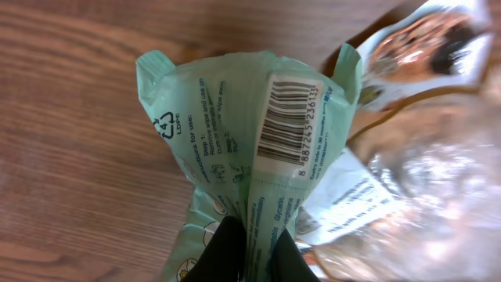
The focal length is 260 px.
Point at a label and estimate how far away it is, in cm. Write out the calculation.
Pixel: (350, 200)
Endpoints: (304, 241), (372, 177)
Size in the image = √((372 − 304)² + (241 − 177)²) = 93 px
True size ≈ 5.8 cm
Depth = focal length × true size / size in the image = 260 × 5.8 / 93 = 16.2 cm
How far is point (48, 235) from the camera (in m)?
0.18
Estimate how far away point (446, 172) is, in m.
0.15
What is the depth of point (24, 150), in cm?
16.3
